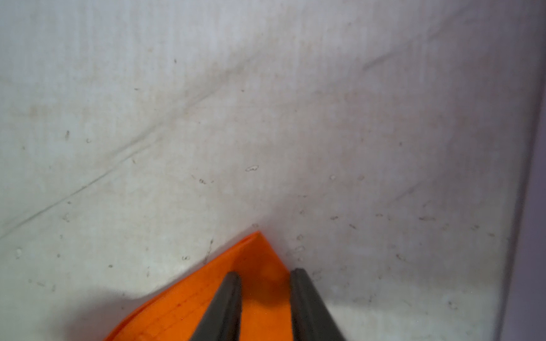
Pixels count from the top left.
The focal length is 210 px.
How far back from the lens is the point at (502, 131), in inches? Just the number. 3.5
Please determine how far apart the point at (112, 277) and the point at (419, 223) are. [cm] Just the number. 14.3
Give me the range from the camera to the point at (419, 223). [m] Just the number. 0.094
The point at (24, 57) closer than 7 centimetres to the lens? no
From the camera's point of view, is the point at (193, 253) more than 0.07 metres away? yes
